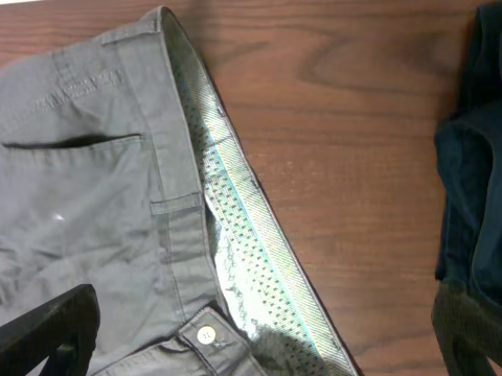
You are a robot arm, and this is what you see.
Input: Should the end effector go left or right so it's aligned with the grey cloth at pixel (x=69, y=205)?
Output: From what I can see, left.
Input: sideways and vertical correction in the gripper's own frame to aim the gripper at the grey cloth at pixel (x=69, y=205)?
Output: The gripper should go 7.3 inches left and 3.1 inches down.
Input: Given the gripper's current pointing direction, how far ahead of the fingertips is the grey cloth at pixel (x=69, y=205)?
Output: Around 8.4 inches forward.
